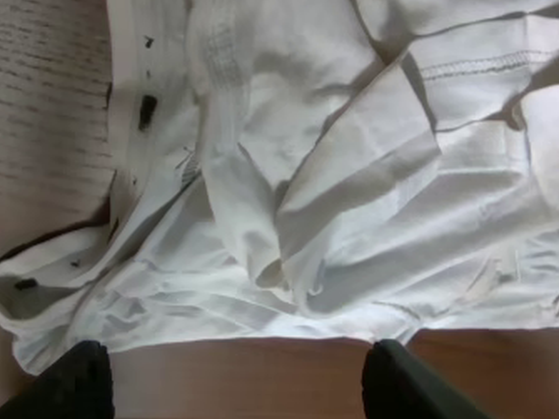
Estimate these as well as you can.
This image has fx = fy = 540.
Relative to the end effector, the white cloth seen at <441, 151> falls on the right.
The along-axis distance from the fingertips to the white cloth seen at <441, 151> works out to 0.138 m.
